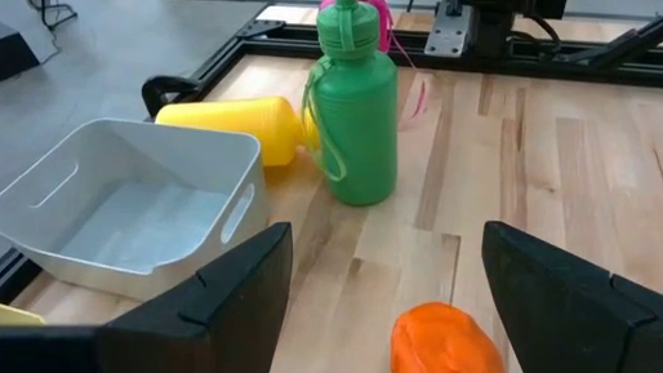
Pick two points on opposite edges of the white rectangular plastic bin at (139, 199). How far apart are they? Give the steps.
Actual size ≈ 15.6 cm
Edge pixels: (115, 292), (135, 122)
Size in the image = √((135 − 115)² + (292 − 122)²) = 171 px
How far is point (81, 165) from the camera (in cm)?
39.9
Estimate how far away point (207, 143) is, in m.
0.384
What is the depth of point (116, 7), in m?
3.275
